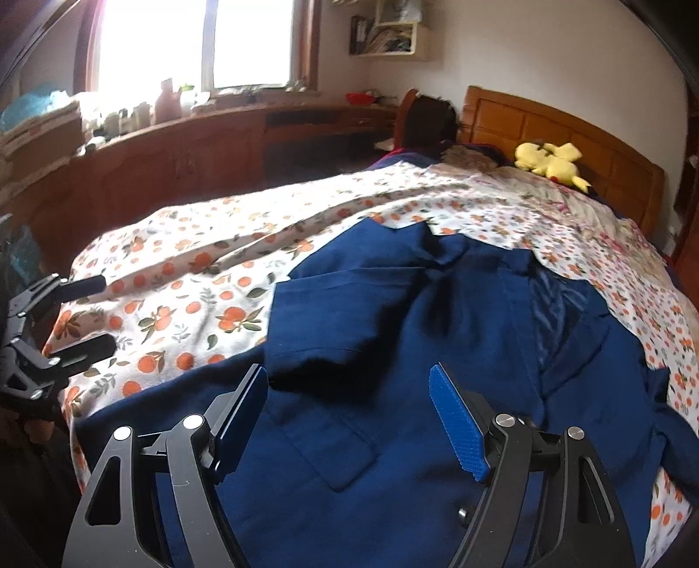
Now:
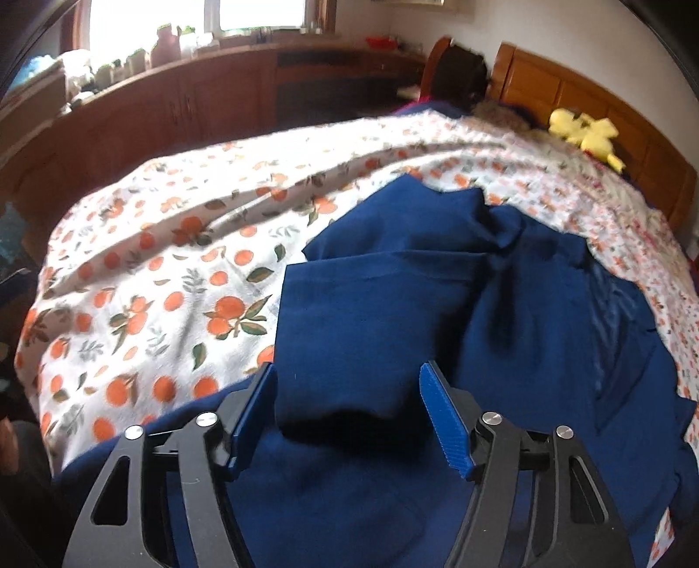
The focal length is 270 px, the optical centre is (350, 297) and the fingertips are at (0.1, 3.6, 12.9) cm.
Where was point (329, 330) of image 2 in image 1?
[304, 318]
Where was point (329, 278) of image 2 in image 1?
[304, 288]
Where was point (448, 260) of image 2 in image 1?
[390, 272]
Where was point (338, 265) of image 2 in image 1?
[312, 280]
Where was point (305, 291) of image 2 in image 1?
[288, 298]
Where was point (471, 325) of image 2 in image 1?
[409, 316]
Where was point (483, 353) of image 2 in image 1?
[420, 336]
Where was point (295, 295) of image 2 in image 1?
[281, 301]
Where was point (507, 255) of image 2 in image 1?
[446, 269]
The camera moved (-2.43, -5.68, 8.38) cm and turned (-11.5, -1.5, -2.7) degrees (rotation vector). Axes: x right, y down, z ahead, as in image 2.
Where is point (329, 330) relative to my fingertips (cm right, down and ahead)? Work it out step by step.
Match in image 1: (304, 318)
Lens distortion: small
Corrected for the turn = (304, 318) rotated by (11.5, 1.5, 2.7) degrees = (311, 262)
Shift in y = 262 - 330 = -68 px
Pixels from centre = 262 - 297 = -35 px
Depth = (focal length · move down - pixels from centre · move ahead) / shift = (270 · (-5.68) - (-35) · 8.38) / (-68) = (-1533.6 - (-293.3)) / (-68) = -1240.3 / (-68) = 18.2 cm
Right of the camera = (x - centre x) · depth / focal length = (329 - 350) · 18.2 / 270 = -1.4 cm
Down from the camera = (y - centre y) · depth / focal length = (330 - 297) · 18.2 / 270 = 2.2 cm
From the fingertips = (right, down, depth) - fingertips = (-1.4, 2.2, 18.2) - (0.1, 3.6, 12.9) = (-1.5, -1.4, 5.3) cm
Between the fingers? no
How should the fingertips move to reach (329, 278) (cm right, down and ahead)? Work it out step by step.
Match in image 1: (304, 288)
Lens distortion: small
Corrected for the turn = (304, 288) rotated by (11.5, 1.5, 2.7) degrees = (312, 231)
Shift in y = 231 - 278 = -47 px
Pixels from centre = 231 - 297 = -66 px
Depth = (focal length · move down - pixels from centre · move ahead) / shift = (270 · (-5.68) - (-66) · 8.38) / (-47) = (-1533.6 - (-553.08)) / (-47) = -980.52 / (-47) = 20.9 cm
Right of the camera = (x - centre x) · depth / focal length = (329 - 350) · 20.9 / 270 = -1.6 cm
Down from the camera = (y - centre y) · depth / focal length = (278 - 297) · 20.9 / 270 = -1.5 cm
From the fingertips = (right, down, depth) - fingertips = (-1.6, -1.5, 20.9) - (0.1, 3.6, 12.9) = (-1.7, -5.1, 8.0) cm
Between the fingers? no
